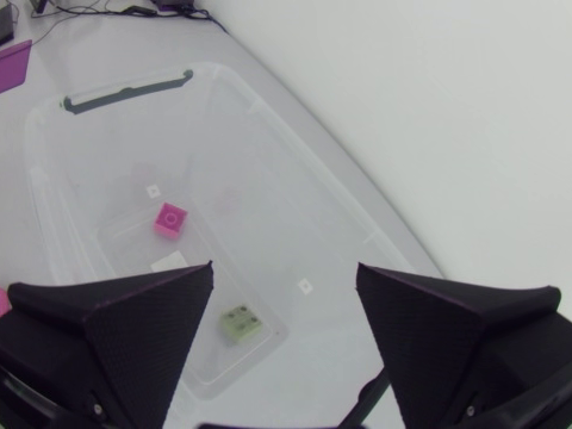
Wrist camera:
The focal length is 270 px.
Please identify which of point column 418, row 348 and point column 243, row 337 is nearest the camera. Point column 418, row 348 is closer.
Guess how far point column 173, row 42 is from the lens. It's 52.3 centimetres away.
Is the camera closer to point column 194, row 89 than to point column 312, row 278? yes
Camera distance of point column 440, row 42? I'd say 31.7 centimetres.
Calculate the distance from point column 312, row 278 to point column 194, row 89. Looks like 26.5 centimetres.
